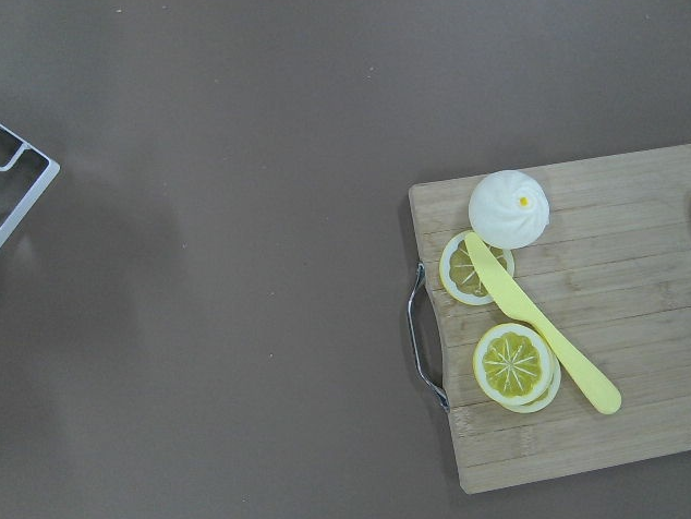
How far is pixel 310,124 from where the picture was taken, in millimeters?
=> 411
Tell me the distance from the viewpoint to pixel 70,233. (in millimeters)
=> 391
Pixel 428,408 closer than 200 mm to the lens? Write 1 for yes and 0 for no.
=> 0
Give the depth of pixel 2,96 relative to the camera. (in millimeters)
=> 401
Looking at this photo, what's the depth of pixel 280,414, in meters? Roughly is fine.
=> 0.38
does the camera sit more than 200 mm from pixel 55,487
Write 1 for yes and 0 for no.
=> 1
